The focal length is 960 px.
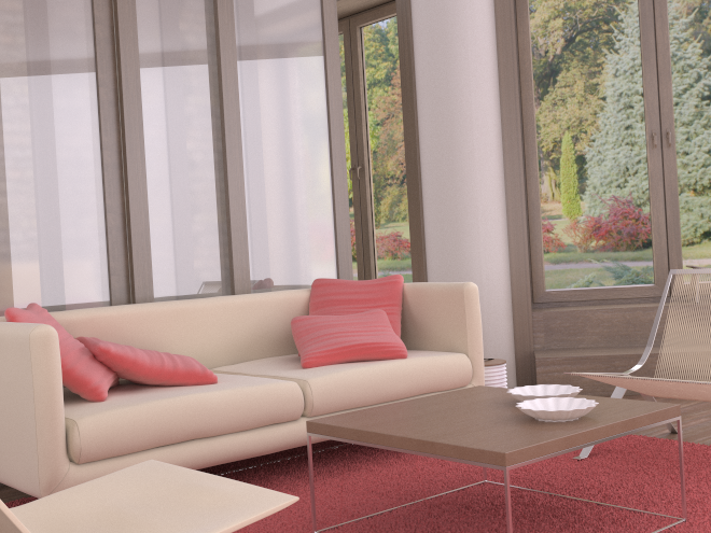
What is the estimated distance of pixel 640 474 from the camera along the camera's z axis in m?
3.69

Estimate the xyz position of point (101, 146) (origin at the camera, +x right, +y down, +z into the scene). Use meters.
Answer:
(-1.21, -0.57, 4.52)

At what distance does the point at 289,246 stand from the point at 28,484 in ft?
7.25

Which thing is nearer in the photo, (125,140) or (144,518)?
(144,518)

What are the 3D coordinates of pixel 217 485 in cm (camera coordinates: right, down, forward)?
(-34, 54, 237)

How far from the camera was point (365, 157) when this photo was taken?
7350 mm

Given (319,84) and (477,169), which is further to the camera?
(477,169)

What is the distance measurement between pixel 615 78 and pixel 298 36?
2.28 m

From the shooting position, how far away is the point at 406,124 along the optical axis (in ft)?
21.3

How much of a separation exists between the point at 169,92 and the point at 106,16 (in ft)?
1.52

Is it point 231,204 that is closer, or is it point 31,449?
point 31,449

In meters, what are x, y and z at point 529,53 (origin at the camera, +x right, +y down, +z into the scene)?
(1.15, -1.42, 6.34)

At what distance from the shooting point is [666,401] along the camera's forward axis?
5317 millimetres

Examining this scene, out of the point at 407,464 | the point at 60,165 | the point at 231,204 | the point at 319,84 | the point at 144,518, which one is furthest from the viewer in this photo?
the point at 319,84

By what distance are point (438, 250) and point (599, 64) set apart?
161 centimetres

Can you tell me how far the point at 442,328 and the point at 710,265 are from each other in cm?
248

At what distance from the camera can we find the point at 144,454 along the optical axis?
3.38 metres

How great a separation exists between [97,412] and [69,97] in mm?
1776

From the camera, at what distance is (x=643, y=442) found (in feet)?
14.0

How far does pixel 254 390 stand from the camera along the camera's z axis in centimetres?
368

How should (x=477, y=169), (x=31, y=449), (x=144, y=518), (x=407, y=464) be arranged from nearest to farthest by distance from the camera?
(x=144, y=518), (x=31, y=449), (x=407, y=464), (x=477, y=169)

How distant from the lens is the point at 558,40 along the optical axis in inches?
249

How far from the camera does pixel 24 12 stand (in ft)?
14.1
